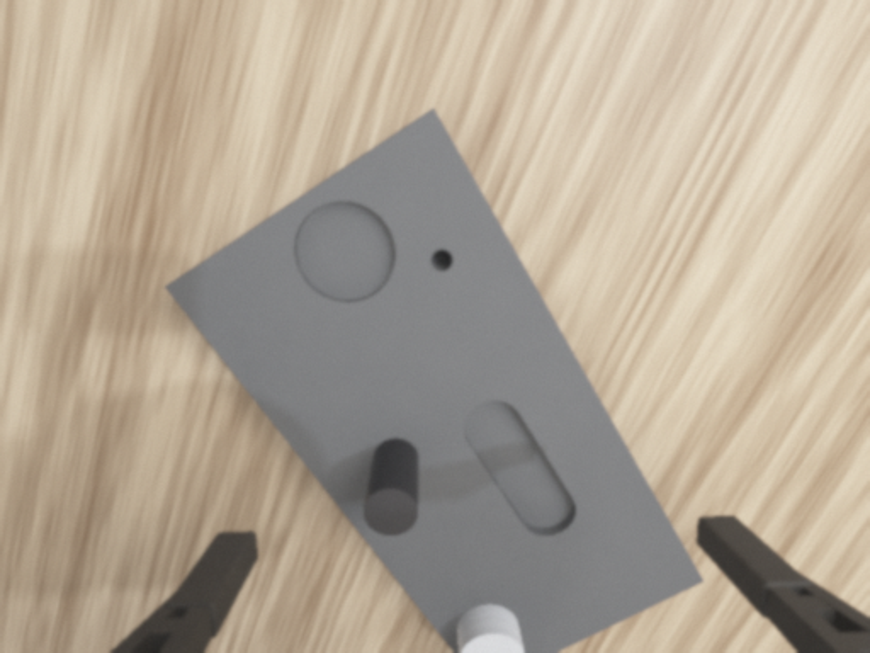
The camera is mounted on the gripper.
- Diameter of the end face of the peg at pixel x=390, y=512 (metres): 0.016
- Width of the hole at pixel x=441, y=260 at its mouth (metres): 0.007
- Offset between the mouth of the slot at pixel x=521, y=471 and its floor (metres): 0.005
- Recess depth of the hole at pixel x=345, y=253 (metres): 0.004
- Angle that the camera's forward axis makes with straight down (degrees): 17
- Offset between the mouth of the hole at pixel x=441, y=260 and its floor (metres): 0.010
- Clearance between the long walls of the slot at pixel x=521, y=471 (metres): 0.020
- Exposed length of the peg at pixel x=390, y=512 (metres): 0.029
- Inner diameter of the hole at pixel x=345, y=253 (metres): 0.031
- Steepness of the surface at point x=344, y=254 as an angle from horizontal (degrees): 0
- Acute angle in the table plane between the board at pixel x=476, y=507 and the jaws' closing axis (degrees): 60
